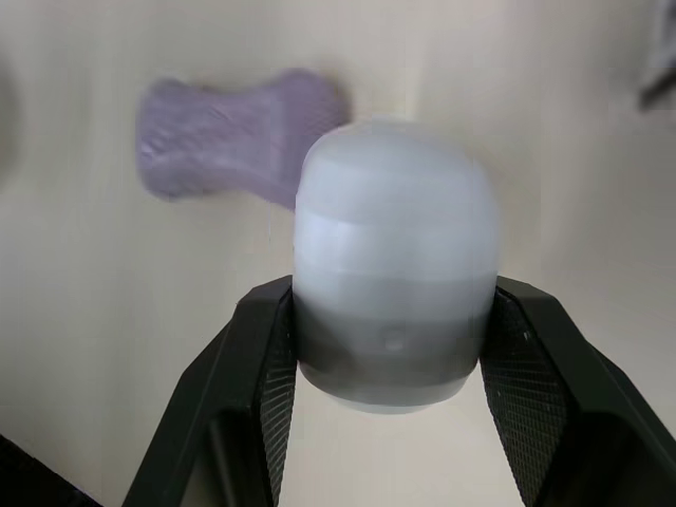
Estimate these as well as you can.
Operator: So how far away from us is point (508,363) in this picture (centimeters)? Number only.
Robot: 7.7
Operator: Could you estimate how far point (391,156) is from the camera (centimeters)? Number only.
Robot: 7.6
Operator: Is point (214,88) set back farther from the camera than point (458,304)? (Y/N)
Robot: Y.
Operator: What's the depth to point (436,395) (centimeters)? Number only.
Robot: 8.2
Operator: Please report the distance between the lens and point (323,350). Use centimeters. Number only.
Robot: 8.0
